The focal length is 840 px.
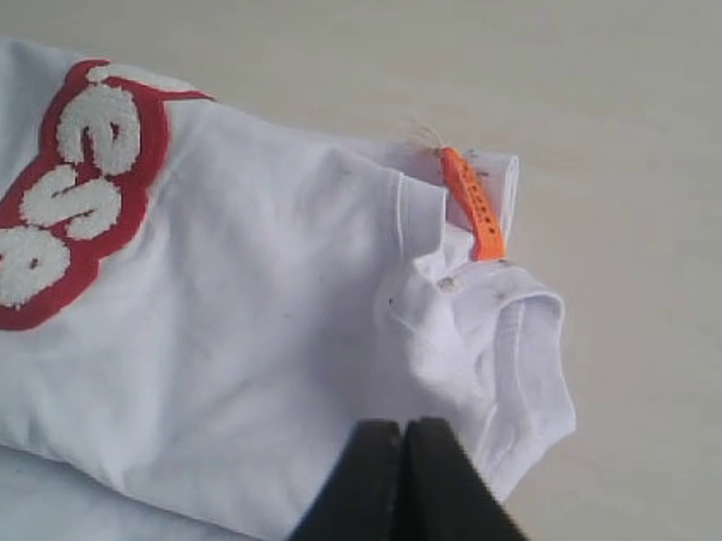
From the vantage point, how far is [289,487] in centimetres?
28.4

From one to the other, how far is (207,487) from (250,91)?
0.781 ft

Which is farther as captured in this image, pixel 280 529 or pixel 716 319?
pixel 716 319

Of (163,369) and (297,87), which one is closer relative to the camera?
(163,369)

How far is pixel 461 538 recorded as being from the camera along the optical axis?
0.085 metres

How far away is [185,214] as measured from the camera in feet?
1.150

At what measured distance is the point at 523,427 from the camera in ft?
0.977

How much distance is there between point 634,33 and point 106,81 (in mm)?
282

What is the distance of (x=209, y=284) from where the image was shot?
1.110ft

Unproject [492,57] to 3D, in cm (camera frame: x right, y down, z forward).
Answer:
(7.3, -11.8, 46.0)

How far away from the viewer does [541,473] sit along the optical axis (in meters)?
0.306

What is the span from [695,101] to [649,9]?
8.2 centimetres

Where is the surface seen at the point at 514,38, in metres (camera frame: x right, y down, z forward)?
(0.087, -0.131, 0.469)

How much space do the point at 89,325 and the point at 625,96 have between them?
0.934ft

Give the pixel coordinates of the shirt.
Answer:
[262,333]

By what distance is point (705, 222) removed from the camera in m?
0.374

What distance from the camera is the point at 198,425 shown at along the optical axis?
304mm
